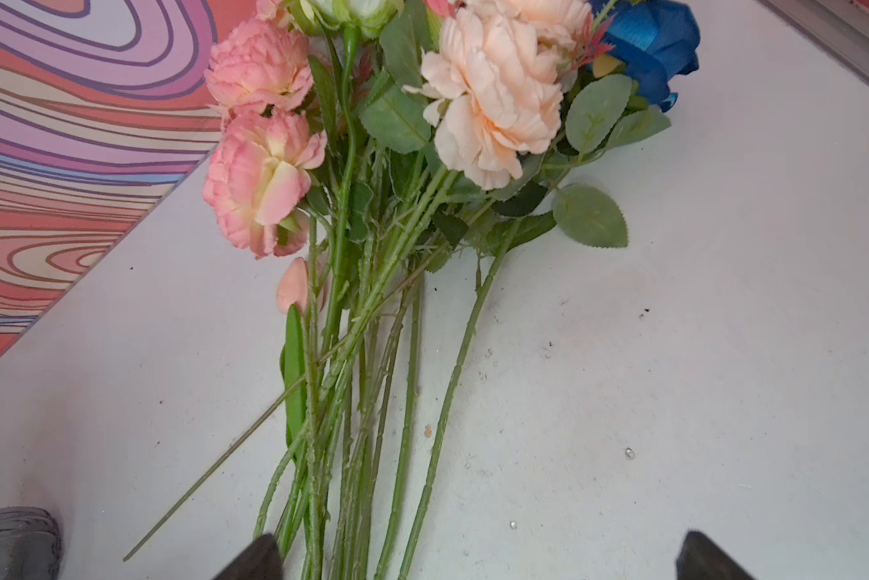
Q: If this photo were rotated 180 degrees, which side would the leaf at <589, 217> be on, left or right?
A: left
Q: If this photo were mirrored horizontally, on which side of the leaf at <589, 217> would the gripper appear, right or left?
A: right
